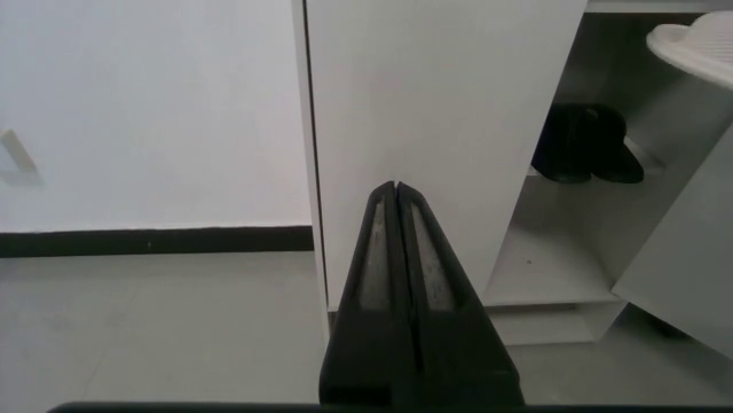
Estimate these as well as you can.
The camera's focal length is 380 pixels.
### Camera-to-surface at (x=254, y=350) range, in millimeters? Tell me briefly.
705 mm.

### Camera-to-surface at (x=322, y=103) range, in millimeters? Tell me briefly.
356 mm.

### Camera-to-surface at (x=540, y=318) range, in millimeters? Tell me briefly.
735 mm.

### Camera-to-surface at (x=621, y=84) range, in millimeters? Tell me briefly.
619 mm.

### Camera-to-surface at (x=504, y=122) range, in millimeters? Tell me briefly.
393 mm.

### Camera-to-surface at (x=241, y=388) range, in millimeters? Tell me briefly.
660 mm.

### Can you measure the surface at (x=621, y=84) to the surface at (x=241, y=388), in millimeters? Tell me briefly.
Just about 834 mm.

### What's the straight distance from the surface at (x=254, y=350) over to the surface at (x=504, y=122), in millimeters? Answer in a sentence.
They're about 591 mm apart.

